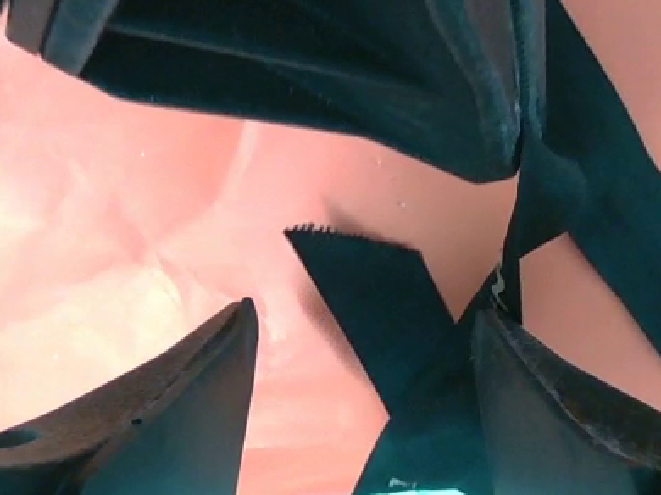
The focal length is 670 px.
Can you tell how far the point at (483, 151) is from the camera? 4.4in
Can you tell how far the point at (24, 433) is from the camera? 3.1in
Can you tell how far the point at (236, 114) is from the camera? 3.8in
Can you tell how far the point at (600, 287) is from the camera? 5.8in
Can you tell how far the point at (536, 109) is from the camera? 4.5in
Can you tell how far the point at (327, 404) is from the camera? 6.9in
